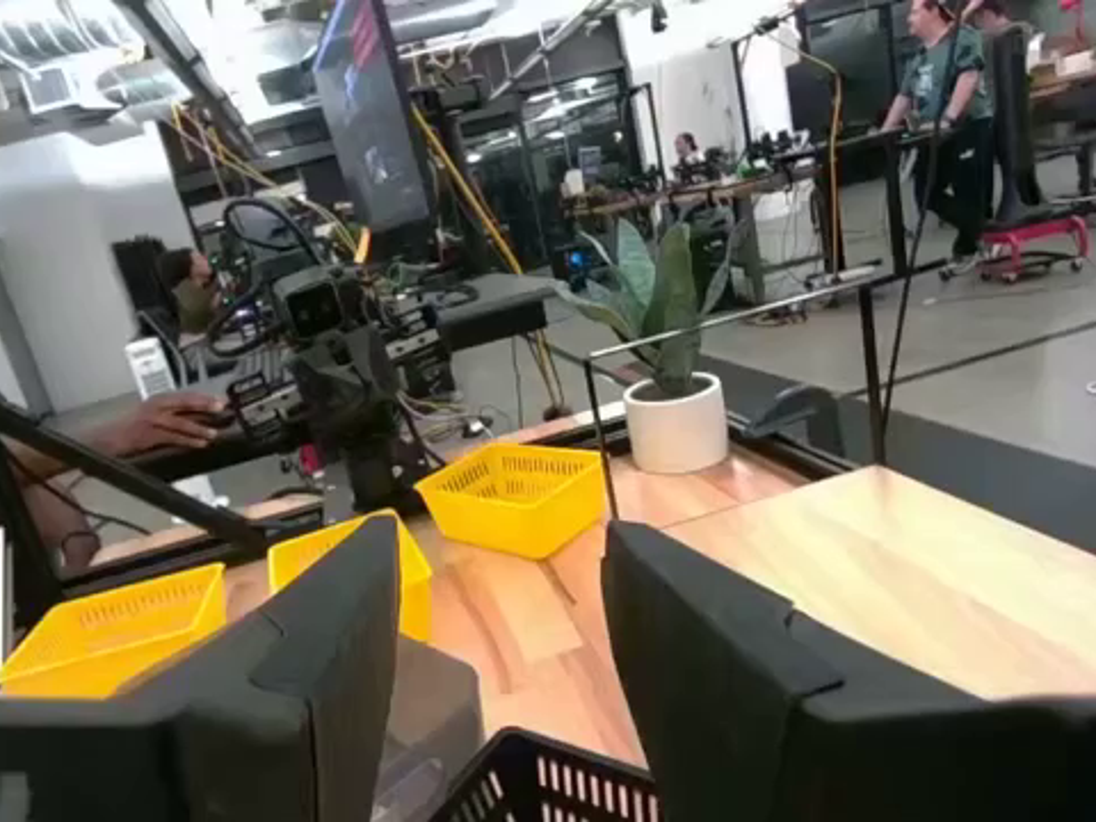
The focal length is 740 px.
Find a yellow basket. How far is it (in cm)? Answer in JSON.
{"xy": [524, 476], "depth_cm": 76.6}
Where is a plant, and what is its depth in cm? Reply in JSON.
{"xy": [651, 307], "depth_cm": 68.1}
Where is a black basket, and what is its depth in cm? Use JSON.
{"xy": [533, 779], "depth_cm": 34.4}
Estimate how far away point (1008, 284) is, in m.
3.576
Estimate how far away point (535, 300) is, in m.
1.160
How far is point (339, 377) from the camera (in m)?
0.582
